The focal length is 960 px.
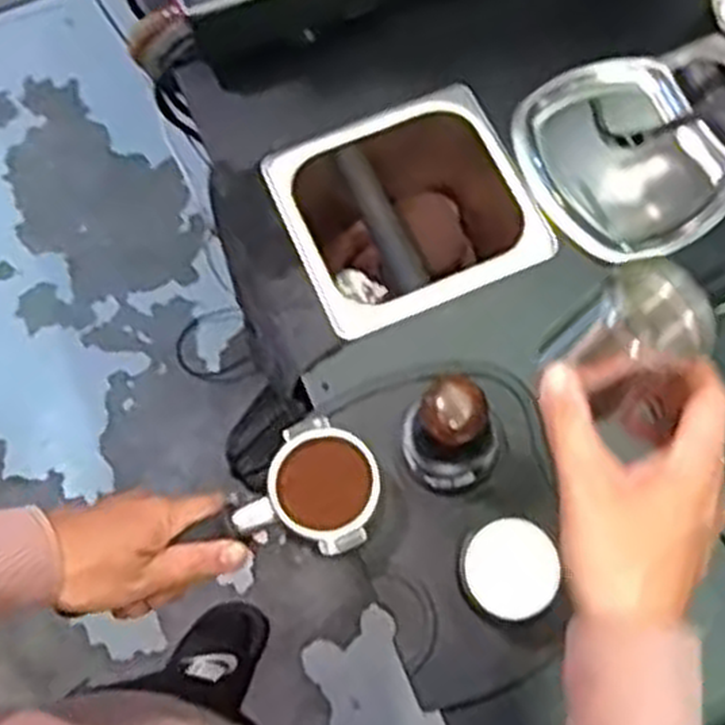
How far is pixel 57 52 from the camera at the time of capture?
76.65 inches

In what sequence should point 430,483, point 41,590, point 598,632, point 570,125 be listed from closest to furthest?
point 598,632 → point 41,590 → point 430,483 → point 570,125

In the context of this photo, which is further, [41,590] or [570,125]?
[570,125]

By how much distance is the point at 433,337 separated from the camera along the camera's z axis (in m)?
0.675

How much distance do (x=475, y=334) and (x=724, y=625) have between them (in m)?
0.247

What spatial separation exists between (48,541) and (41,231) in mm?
1349

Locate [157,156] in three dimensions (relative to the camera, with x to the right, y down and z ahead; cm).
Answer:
(-39.3, -39.9, 182.5)

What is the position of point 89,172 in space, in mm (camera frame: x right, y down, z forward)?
(-526, -370, 1838)

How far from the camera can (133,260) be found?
1.760 metres

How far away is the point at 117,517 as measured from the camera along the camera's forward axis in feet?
1.961

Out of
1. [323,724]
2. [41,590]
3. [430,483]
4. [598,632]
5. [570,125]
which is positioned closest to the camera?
[598,632]

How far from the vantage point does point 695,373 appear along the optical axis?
47.2cm

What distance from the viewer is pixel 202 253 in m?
1.742

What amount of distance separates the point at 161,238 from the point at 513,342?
121.9cm

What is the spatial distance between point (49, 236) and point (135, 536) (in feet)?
4.386

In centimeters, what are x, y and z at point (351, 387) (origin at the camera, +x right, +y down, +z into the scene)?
(-0.8, 1.6, 66.4)

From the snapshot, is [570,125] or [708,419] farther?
[570,125]

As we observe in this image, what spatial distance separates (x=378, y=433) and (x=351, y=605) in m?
0.920

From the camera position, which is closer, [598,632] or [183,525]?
[598,632]

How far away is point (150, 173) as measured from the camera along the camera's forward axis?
71.23 inches

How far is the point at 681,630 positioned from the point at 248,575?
118.4cm

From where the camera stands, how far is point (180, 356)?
1.684 metres

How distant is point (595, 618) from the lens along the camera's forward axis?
43.0 cm
